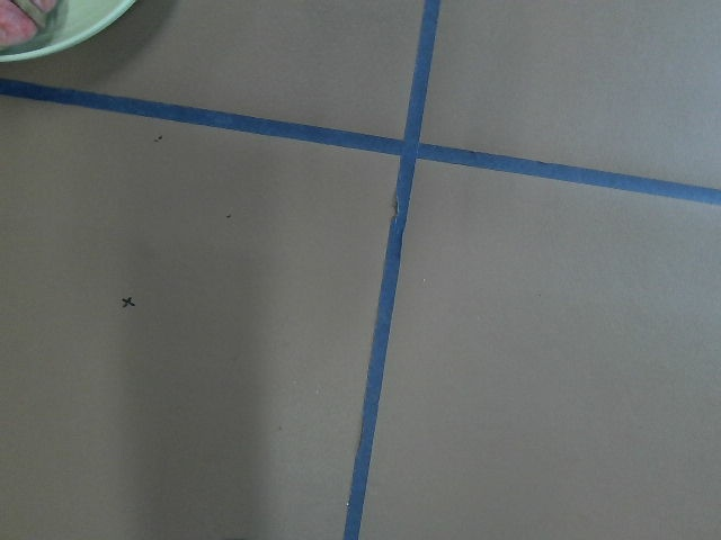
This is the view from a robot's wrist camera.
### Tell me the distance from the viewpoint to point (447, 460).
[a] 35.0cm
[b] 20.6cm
a

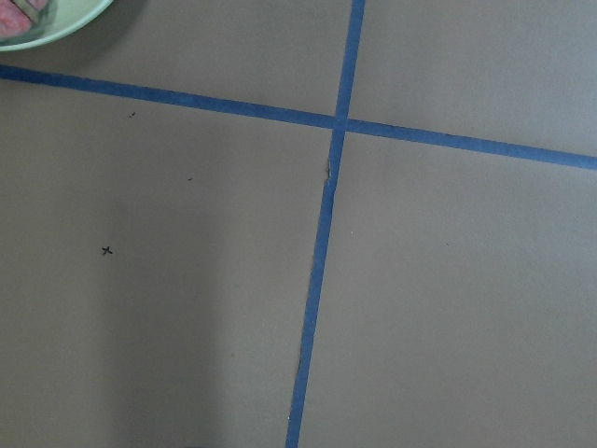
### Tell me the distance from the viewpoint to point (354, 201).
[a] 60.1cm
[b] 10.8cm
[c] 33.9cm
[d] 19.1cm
c

